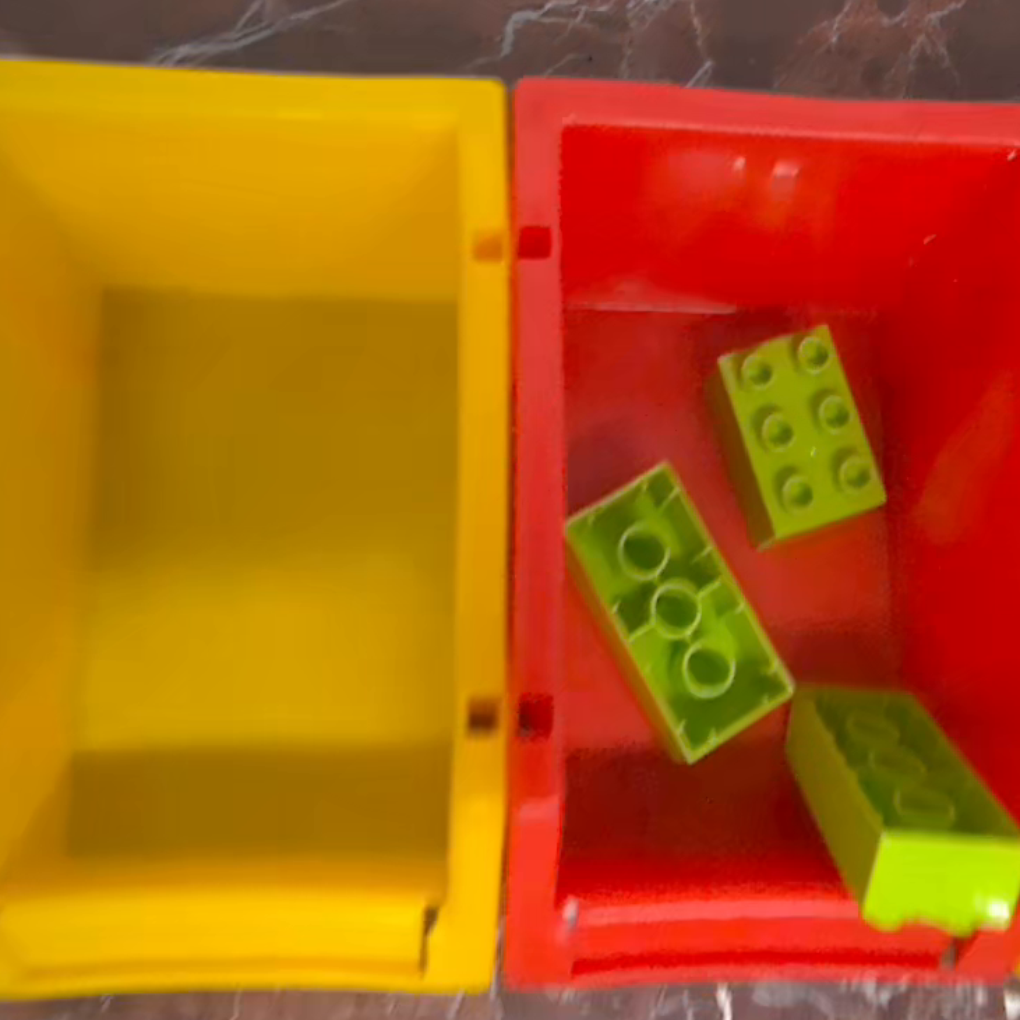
Question: Suppose a fan blew on the green brick seen at (680,623) from the side that faces the centre of the picture. Which way would it get pushed, right or left?
[A] left
[B] right
Answer: B

Question: Sweeping sideways from the photo's centre, which direction gets you to the edge without ever passing the green brick seen at (680,623), right or left?
[A] left
[B] right
Answer: A

Question: Would a positive result for the width of the green brick seen at (680,623) minus the width of the adjoining yellow bin seen at (159,773) indicate a calculation mistake?
[A] no
[B] yes
Answer: B

